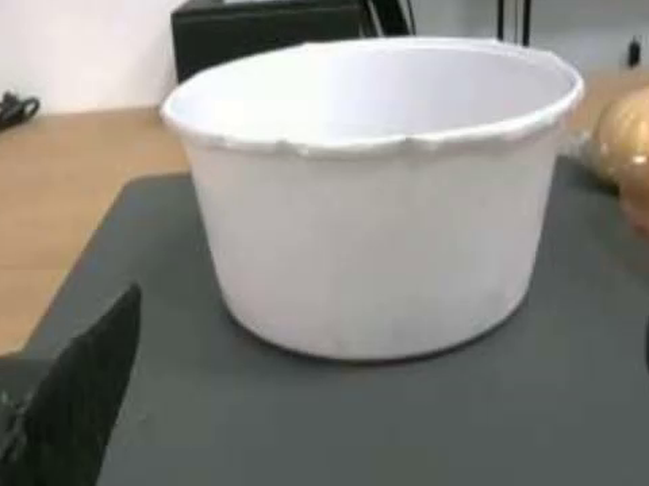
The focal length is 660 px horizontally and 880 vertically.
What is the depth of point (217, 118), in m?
0.42
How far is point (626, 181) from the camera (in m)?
0.47
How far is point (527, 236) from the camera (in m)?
0.34
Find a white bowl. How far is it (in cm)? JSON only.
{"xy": [375, 192], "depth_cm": 28.7}
